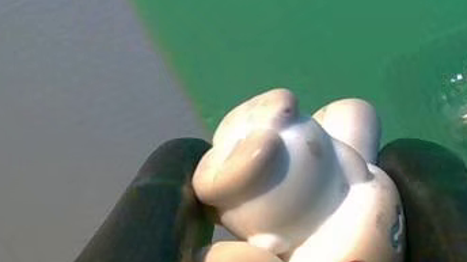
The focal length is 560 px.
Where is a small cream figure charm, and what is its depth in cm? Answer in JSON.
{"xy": [292, 181], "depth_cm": 7.5}
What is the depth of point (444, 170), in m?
0.08
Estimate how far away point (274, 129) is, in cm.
7.7
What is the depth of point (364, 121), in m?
0.10
